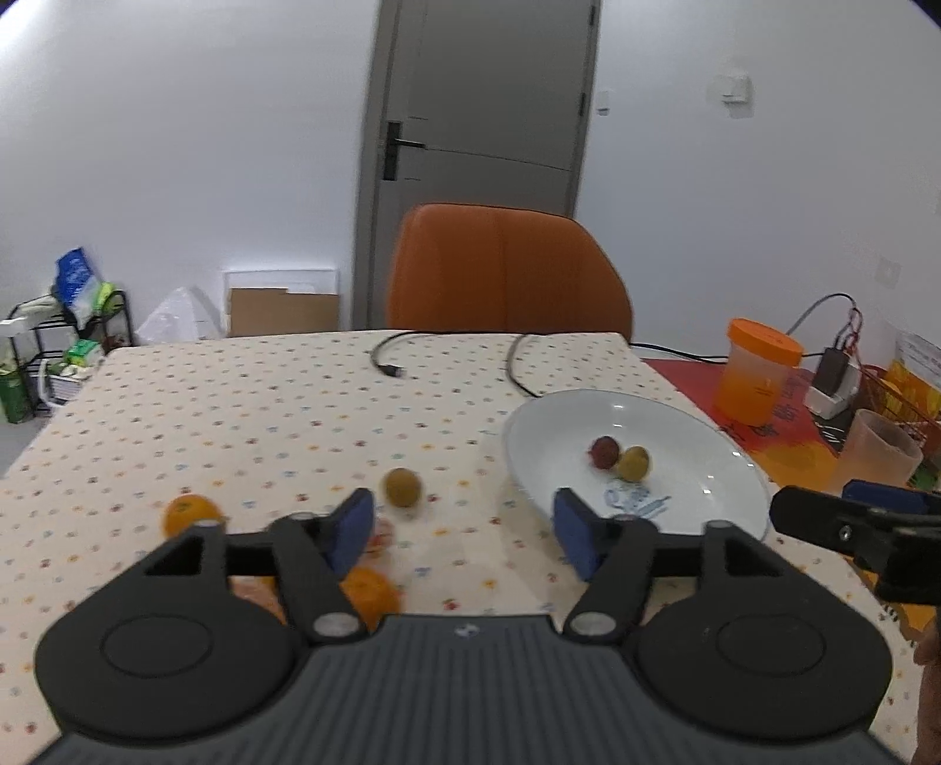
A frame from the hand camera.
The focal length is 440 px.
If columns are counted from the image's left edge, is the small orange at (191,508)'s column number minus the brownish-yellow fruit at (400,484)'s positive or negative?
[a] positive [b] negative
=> [b]
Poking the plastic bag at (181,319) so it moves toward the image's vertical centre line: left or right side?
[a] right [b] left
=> [b]
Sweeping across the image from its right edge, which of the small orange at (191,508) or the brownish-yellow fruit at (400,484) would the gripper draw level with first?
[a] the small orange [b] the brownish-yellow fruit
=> [b]
